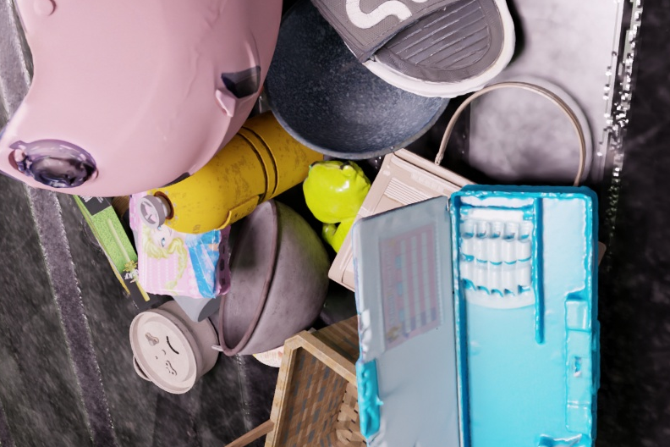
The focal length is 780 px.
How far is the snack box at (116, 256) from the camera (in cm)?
88.1
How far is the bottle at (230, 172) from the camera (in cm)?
63.4
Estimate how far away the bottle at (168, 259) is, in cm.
84.9
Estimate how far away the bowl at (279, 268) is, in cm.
69.9
